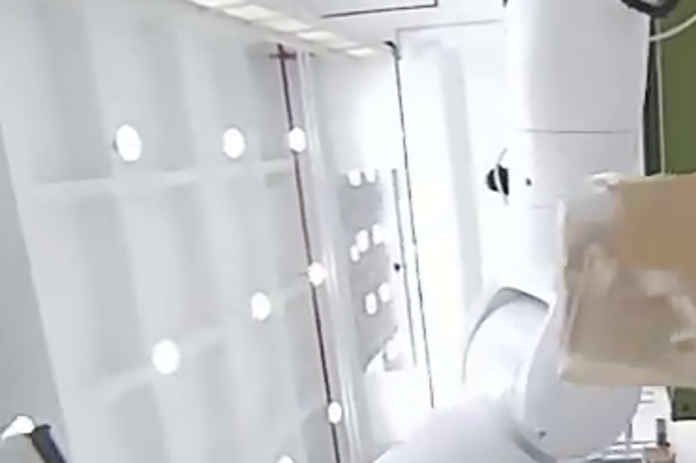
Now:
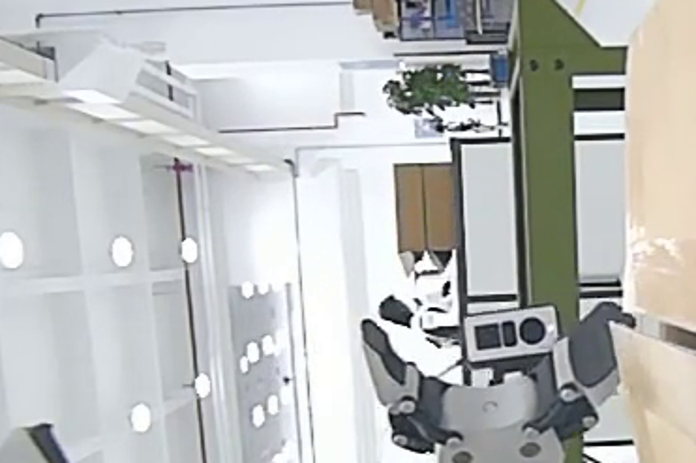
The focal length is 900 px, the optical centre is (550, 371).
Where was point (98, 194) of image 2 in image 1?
[208, 84]
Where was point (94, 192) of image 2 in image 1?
[204, 82]
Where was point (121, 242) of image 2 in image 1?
[232, 133]
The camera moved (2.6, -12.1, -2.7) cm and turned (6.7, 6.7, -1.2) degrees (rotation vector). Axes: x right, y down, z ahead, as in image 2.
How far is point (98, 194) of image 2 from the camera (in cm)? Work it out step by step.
In image 1: (208, 84)
Lens distortion: small
With the camera's turn undone = (208, 84) rotated by (-6.7, -6.7, 1.2) degrees = (100, 176)
Parallax in y = 176 - 194 = -18 px
Pixels from centre = 176 - 371 = -195 px
Depth = (focal length * move down - pixels from centre * move ahead) / parallax = (900 * (-12.1) - (-195) * (-2.7)) / (-18) = (-10890 - 526.5) / (-18) = -11416.5 / (-18) = 634.2 cm
